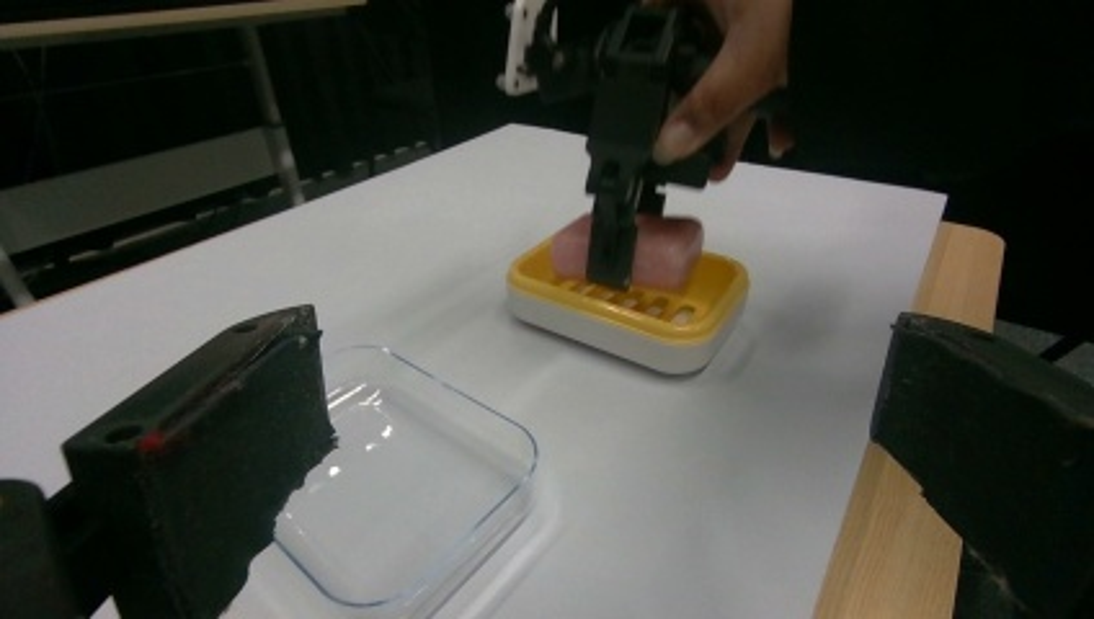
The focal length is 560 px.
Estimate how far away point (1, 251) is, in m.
1.341
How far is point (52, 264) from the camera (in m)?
1.737
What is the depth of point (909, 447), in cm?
8.5
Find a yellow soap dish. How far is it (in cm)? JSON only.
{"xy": [659, 328], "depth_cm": 28.8}
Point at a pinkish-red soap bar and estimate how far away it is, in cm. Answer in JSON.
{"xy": [669, 235], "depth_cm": 30.2}
